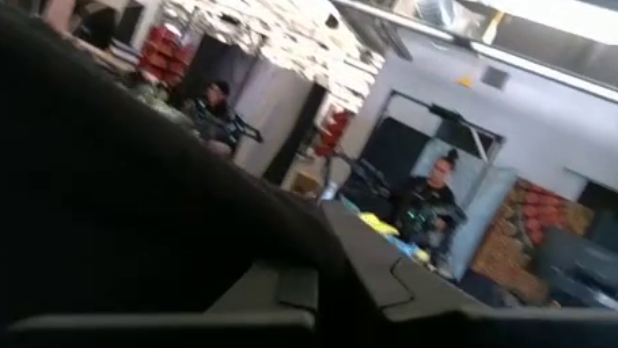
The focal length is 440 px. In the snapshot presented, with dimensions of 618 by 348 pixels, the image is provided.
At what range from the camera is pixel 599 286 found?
108.86 inches

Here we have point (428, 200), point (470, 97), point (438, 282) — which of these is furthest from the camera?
point (470, 97)

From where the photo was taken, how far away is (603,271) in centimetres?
276.5

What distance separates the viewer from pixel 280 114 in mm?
4742

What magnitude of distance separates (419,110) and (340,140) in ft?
3.61

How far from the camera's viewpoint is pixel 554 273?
2.87 meters

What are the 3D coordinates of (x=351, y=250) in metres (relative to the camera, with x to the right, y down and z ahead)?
(0.007, 0.013, 0.079)

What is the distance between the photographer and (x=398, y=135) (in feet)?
12.78

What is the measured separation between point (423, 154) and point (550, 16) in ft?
4.42

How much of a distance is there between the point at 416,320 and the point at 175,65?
4.47 m

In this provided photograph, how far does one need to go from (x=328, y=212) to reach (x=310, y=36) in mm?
4907

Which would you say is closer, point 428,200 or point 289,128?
point 428,200

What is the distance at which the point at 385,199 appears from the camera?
3655 mm

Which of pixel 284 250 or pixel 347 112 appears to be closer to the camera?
pixel 284 250

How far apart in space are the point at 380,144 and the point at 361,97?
99.7 cm

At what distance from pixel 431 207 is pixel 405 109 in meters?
0.91

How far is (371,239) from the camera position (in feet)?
0.27

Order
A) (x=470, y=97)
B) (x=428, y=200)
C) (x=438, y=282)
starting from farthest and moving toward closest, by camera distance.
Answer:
(x=470, y=97)
(x=428, y=200)
(x=438, y=282)

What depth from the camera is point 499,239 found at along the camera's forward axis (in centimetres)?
429.9

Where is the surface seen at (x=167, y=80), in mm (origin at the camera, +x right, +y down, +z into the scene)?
(-1389, -915, 4174)

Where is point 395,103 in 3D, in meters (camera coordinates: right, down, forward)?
(0.749, -0.615, 3.905)

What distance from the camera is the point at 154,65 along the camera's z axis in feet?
13.73

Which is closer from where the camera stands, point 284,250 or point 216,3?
point 284,250
